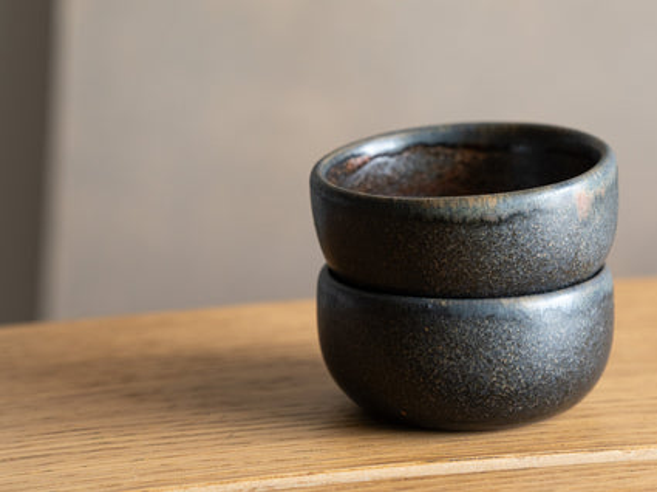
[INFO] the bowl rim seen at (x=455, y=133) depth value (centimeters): 60.5
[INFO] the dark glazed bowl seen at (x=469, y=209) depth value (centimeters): 52.1
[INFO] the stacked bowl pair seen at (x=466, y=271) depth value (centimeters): 52.5
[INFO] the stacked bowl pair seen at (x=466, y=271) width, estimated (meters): 0.098
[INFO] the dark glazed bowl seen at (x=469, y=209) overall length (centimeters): 8.7
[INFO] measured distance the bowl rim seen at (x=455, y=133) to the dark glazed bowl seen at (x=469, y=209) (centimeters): 8.5
